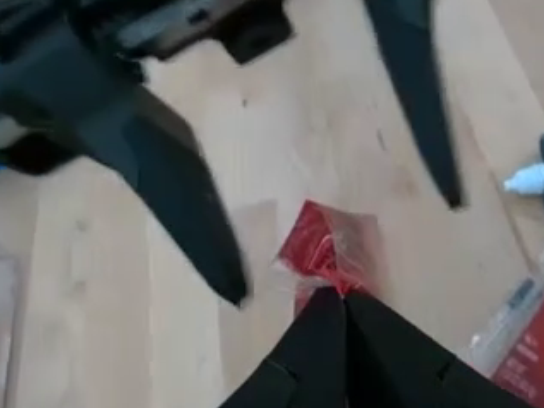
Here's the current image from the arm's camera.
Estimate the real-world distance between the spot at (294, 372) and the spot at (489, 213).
Approximately 292 millimetres

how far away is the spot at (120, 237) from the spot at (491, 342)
Approximately 252 millimetres

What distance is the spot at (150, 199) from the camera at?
Approximately 130 millimetres

